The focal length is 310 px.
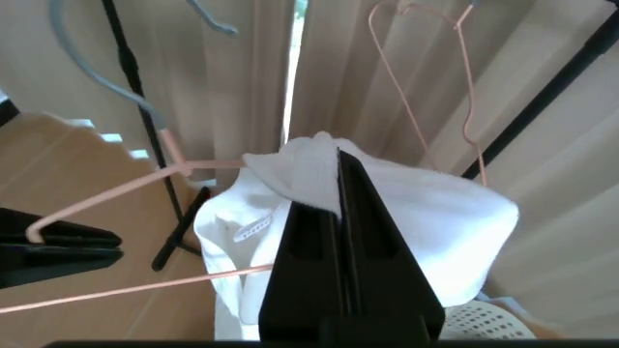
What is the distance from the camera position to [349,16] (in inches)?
23.91

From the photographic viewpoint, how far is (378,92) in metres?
0.729

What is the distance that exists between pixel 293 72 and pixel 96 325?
104.7 cm

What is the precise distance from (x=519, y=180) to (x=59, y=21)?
122.3cm

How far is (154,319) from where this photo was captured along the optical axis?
1074mm

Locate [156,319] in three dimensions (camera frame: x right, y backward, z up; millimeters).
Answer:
(-521, -1075, -510)

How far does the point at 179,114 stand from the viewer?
1.006 meters

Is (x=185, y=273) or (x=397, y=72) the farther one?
(x=185, y=273)

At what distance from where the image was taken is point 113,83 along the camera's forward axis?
37.47 inches

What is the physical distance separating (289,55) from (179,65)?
0.326 m

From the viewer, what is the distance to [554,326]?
1200 mm

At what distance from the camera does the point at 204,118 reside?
3.254 feet

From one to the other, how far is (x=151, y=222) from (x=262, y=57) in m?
0.875

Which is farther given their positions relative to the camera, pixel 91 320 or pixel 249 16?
pixel 91 320

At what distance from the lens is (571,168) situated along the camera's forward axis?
2.234ft

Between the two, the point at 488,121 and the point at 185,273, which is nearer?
the point at 488,121

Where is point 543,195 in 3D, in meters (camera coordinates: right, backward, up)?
(0.592, -0.763, -0.056)

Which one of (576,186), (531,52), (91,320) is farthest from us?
(91,320)

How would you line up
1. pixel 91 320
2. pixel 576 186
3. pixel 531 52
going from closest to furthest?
pixel 531 52
pixel 576 186
pixel 91 320

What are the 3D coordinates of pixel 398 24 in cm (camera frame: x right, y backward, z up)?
(17.7, -58.7, 28.3)

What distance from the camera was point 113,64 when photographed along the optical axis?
889 millimetres

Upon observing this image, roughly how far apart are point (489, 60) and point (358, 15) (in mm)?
261

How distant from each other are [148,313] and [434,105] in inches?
44.37
